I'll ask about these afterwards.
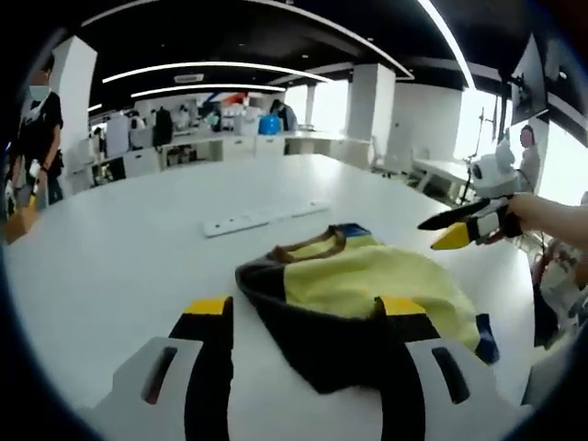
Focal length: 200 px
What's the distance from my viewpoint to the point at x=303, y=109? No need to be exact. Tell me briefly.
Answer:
It's 5365 mm away.
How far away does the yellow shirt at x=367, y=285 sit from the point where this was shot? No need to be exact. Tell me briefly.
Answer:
Around 188 mm.
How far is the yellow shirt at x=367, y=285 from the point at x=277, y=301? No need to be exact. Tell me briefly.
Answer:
Around 96 mm, point to point.
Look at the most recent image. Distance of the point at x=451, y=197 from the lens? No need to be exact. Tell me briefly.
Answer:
It's about 2022 mm away.
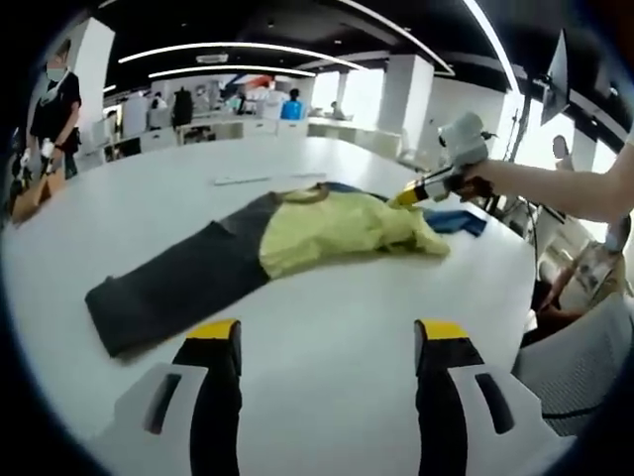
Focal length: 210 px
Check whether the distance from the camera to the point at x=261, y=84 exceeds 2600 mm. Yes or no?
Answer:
Yes.
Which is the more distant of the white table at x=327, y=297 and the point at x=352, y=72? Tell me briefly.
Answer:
That would be the point at x=352, y=72.
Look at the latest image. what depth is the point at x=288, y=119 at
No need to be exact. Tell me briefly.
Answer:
2187 mm from the camera.
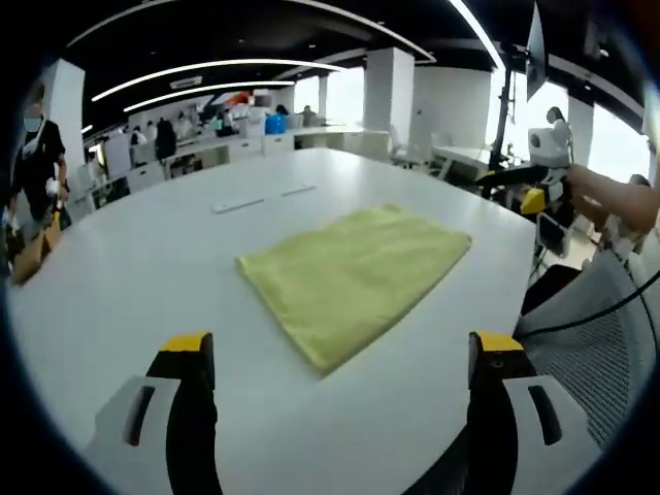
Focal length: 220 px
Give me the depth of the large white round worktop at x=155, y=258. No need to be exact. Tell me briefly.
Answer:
It's 297 mm away.
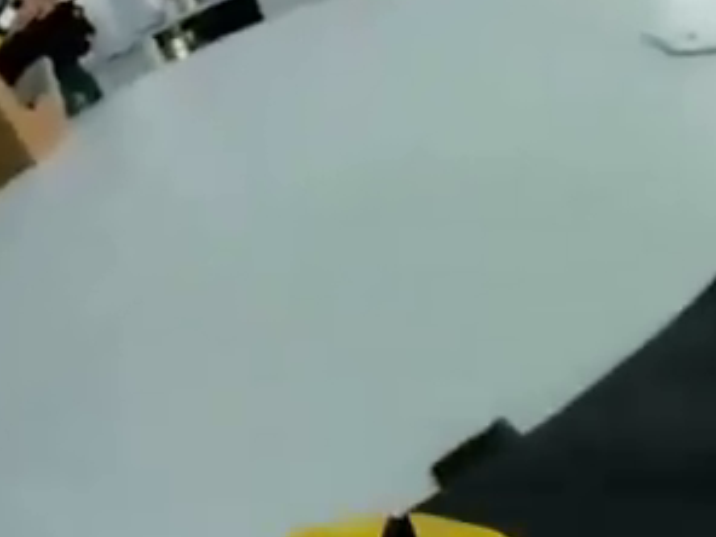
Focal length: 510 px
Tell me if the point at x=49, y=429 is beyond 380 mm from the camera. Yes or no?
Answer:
No.
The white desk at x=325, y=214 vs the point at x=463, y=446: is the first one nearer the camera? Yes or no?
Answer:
No.
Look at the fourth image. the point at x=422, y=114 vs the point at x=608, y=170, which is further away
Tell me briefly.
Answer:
That's the point at x=422, y=114.
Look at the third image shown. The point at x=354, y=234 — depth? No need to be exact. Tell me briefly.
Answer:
About 382 mm from the camera.
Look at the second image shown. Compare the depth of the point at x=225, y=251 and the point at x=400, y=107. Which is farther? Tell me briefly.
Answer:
The point at x=400, y=107.
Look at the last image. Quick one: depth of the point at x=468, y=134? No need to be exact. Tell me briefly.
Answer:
About 301 mm from the camera.
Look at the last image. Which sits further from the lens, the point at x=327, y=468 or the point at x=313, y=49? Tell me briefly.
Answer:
The point at x=313, y=49, I'd say.
